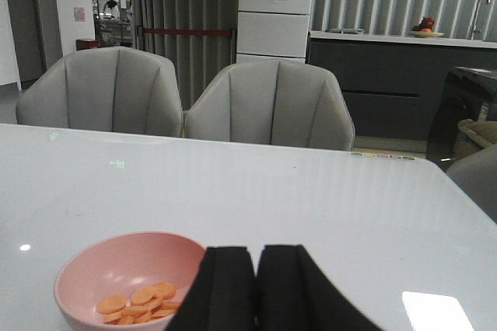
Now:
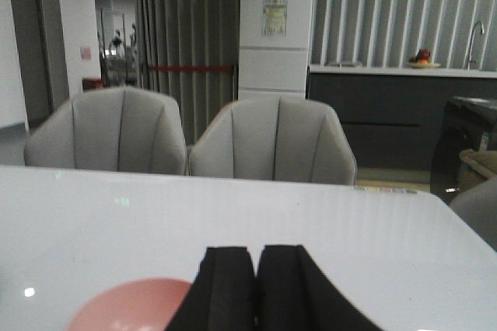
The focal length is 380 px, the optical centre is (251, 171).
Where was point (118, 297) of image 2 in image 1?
[112, 249]
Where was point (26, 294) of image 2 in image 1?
[20, 244]
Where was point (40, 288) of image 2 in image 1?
[34, 239]
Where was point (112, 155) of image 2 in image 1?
[106, 115]
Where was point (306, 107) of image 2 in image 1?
[305, 72]
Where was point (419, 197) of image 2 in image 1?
[416, 164]
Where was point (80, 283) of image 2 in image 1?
[74, 237]
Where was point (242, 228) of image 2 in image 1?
[237, 188]
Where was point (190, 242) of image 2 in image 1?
[185, 200]
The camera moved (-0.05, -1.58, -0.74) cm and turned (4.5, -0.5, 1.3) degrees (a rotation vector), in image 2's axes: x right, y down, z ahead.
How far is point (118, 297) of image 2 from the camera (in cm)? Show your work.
Match in image 1: (112, 249)
Lens distortion: small
Without the rotation = (112, 249) rotated by (-4.5, 0.5, -1.3) degrees = (115, 284)
Parallax in y = 284 − 297 = -13 px
Pixels from centre = 284 − 171 = 113 px
Depth = (focal length × move down − pixels from centre × move ahead) ÷ parallax = (380 × (-1.58) − 113 × (-0.74)) ÷ (-13) = (-600.4 − (-83.62)) ÷ (-13) = -516.78 ÷ (-13) = 39.8 cm
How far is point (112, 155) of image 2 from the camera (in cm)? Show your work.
Match in image 1: (106, 115)
Lens distortion: small
Without the rotation = (106, 115) rotated by (-4.5, 0.5, -1.3) degrees = (110, 149)
Parallax in y = 149 − 155 = -6 px, too small to triangulate
Depth by eye ≈ 119.1 cm
